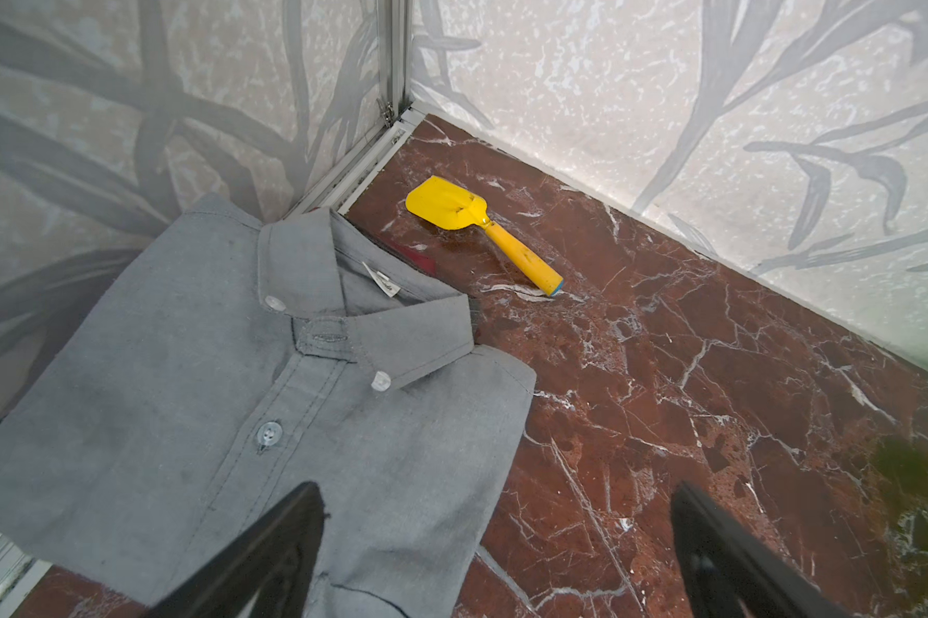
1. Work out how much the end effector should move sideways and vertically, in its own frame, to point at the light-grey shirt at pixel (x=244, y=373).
0.148 m left, 0.039 m down
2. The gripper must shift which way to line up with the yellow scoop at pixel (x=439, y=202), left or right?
left
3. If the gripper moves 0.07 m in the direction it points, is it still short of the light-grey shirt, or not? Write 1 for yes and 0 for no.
1
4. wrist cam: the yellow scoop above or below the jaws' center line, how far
0.006 m up
